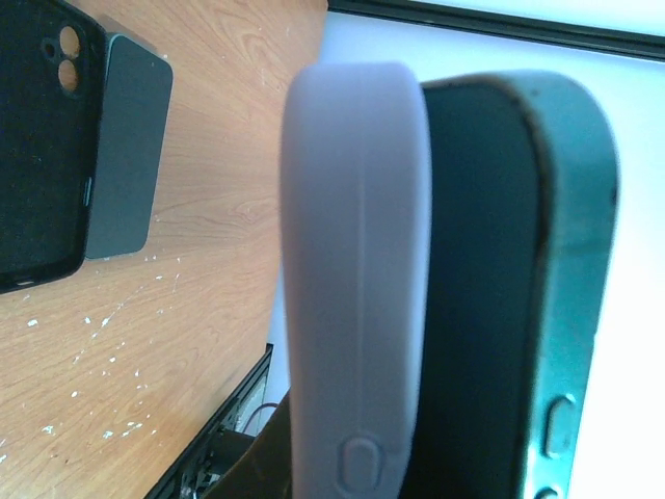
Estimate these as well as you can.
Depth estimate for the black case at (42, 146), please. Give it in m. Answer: approximately 0.216 metres
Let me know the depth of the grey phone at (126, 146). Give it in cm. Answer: approximately 27.8 centimetres
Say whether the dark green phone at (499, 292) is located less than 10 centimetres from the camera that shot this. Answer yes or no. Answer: yes
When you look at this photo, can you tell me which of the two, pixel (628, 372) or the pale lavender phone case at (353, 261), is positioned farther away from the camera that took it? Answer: pixel (628, 372)
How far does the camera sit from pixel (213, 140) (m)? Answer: approximately 0.424 metres
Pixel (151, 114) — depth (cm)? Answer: approximately 29.6 centimetres
